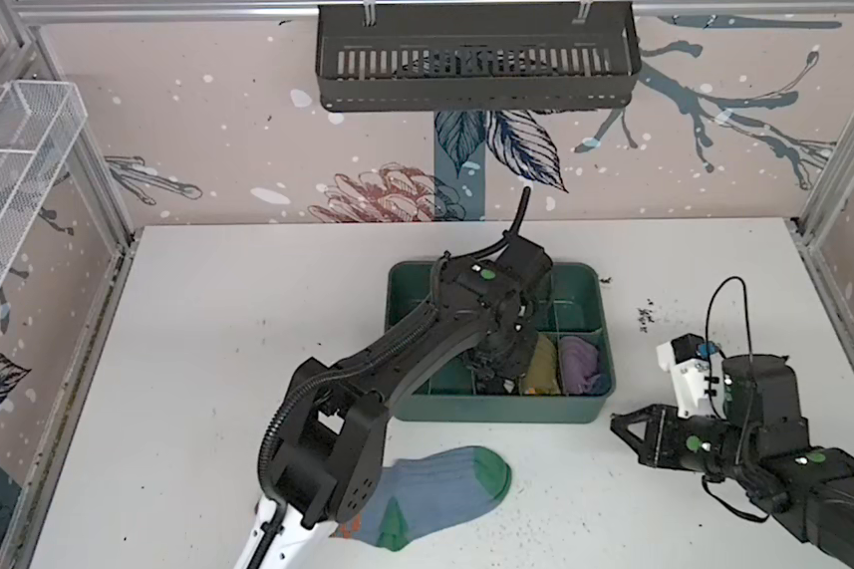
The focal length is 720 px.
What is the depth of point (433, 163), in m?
1.182
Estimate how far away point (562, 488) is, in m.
0.933
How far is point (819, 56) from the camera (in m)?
1.035
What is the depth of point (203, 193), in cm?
122.2
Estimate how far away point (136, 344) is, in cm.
109.1
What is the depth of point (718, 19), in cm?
99.7
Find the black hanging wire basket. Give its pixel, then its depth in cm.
(400, 64), 107.3 cm
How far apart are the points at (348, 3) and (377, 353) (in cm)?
51.7
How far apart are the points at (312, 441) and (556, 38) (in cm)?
63.6
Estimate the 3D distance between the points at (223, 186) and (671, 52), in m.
0.727
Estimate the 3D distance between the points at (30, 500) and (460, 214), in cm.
77.3
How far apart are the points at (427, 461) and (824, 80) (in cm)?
79.3
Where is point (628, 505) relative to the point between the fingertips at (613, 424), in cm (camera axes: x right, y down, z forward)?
3.4, 11.5, 6.0
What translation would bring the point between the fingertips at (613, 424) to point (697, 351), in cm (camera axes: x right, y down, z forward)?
7.2, -9.2, -7.4
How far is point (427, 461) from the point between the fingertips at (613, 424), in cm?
24.7
